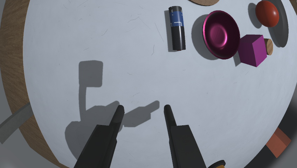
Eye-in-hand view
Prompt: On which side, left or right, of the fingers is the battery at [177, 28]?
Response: right

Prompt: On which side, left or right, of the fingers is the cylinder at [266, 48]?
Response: right

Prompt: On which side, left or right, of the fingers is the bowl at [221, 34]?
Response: right

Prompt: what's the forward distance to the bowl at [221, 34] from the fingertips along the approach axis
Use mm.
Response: 29 millimetres

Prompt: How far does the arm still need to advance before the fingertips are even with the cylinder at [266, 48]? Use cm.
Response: 0.8 centimetres

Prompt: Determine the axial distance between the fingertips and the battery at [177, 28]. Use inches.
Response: 0.4 inches

